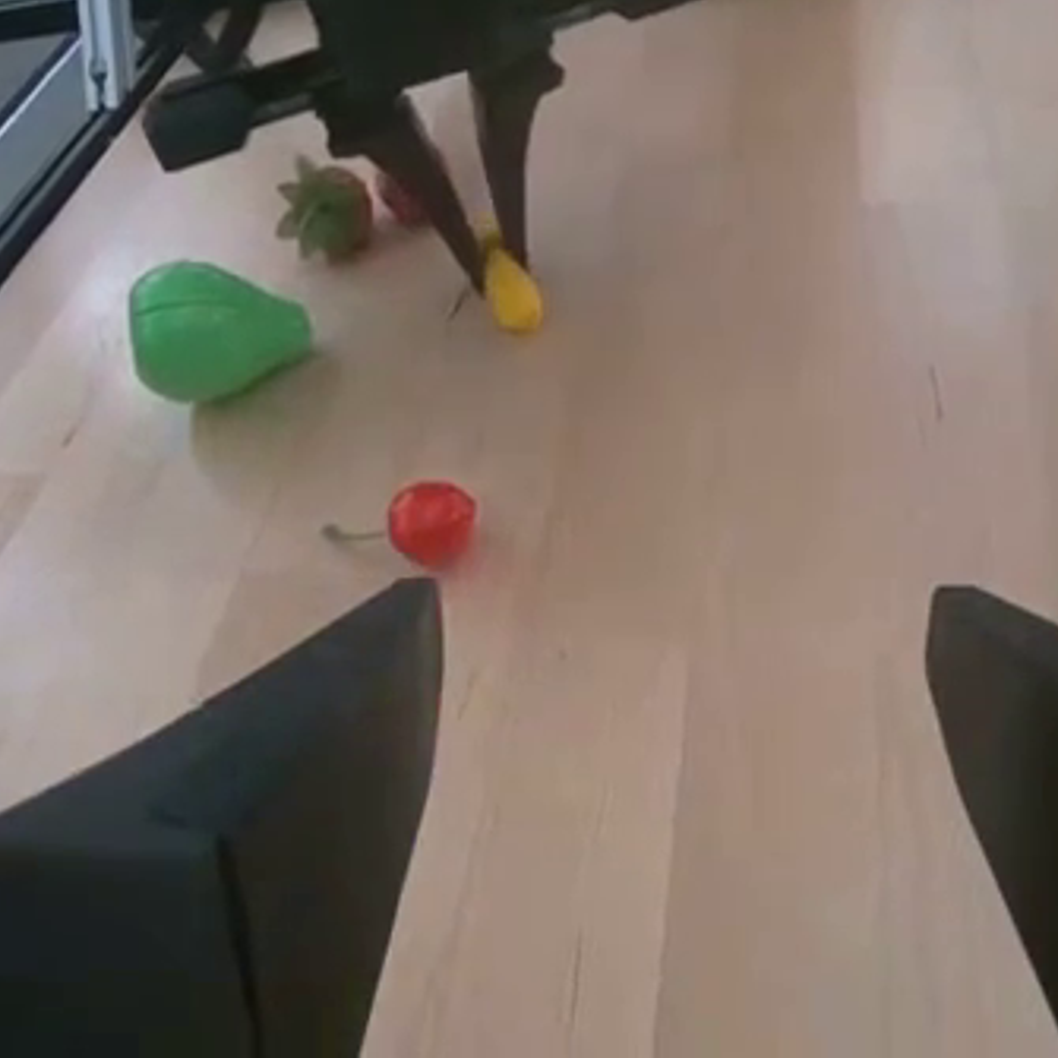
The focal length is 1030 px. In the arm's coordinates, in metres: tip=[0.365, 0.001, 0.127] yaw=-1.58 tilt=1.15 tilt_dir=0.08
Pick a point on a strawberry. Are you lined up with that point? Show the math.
Strawberry: at (330, 216)
Spot straight below the gripper: (772, 1045)
Gap right in the picture ≈ -0.135 m
Gap up in the picture ≈ 0.296 m
Picture right, in the arm's axes = (cos(yaw), sin(yaw)) = (cos(-1.58), sin(-1.58)) = (-0.009, -1.000)
Picture up, in the arm's axes = (-sin(yaw), cos(yaw)) = (1.000, -0.009)
Move = gap right × picture right + gap up × picture up = -0.135 × (-0.009, -1.000) + 0.296 × (1.000, -0.009) = (0.297, 0.132) m
Target = tip + move = (0.365, 0.001) + (0.297, 0.132) = (0.662, 0.133) m
Distance to move = √(0.297² + 0.132²) = 0.325 m
Lined up (within 0.02 m)? 0.325 ≥ 0.02, so no
